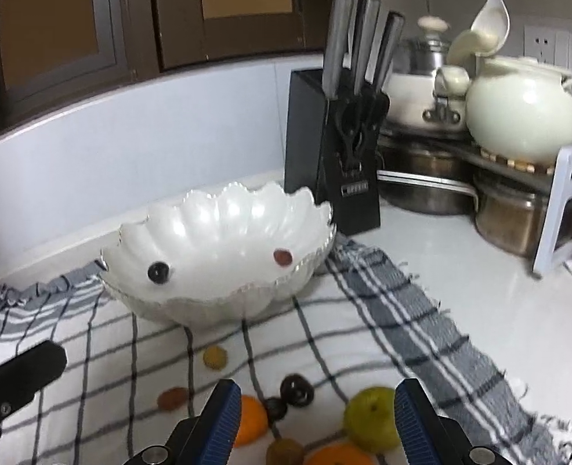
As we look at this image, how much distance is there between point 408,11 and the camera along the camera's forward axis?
565 mm

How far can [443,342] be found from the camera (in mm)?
296

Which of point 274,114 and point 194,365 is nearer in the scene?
point 194,365

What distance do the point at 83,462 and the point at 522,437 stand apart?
0.359 meters

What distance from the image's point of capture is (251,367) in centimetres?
30.3

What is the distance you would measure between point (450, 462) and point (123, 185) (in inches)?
22.24

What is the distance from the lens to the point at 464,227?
499 mm

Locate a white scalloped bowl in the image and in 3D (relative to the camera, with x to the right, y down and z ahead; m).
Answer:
(220,227), at (-0.097, -0.009, 0.523)

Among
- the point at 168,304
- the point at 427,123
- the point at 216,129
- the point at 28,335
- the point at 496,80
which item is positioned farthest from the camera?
the point at 216,129

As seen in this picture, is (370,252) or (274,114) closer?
(370,252)

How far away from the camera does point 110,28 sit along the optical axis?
0.529 metres

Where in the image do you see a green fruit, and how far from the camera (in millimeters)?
[370,419], 202 millimeters

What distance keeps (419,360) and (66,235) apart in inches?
21.29

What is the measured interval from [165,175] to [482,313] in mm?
490

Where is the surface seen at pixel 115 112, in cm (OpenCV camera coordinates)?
(-25.6, -18.7, 47.7)

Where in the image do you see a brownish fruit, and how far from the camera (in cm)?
(284, 455), 20.2 cm

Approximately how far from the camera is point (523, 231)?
0.396m

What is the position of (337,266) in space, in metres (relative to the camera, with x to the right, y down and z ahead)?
(0.063, 0.041, 0.433)

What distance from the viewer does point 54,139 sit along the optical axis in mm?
447

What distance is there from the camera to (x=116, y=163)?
19.99 inches
